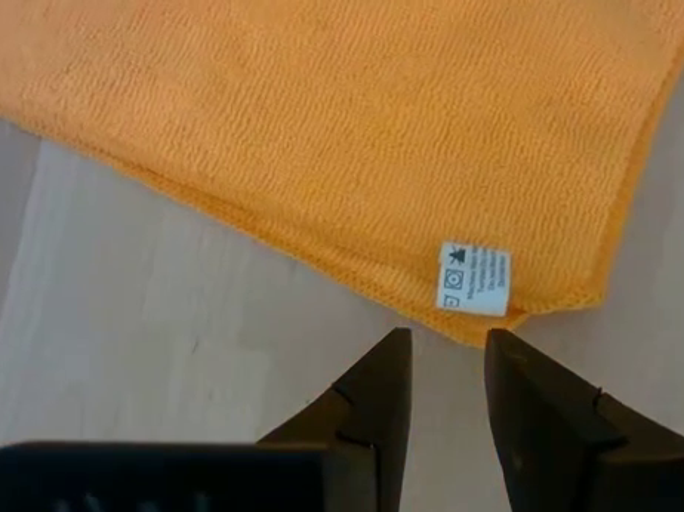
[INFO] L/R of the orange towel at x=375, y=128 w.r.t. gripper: left
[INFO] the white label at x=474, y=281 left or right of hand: right
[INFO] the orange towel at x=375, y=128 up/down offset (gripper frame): up by 0.046 metres
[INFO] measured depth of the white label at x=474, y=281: 0.141 metres
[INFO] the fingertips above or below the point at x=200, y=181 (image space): below
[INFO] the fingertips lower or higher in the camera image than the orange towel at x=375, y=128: lower
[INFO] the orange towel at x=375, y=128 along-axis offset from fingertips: 0.065 metres
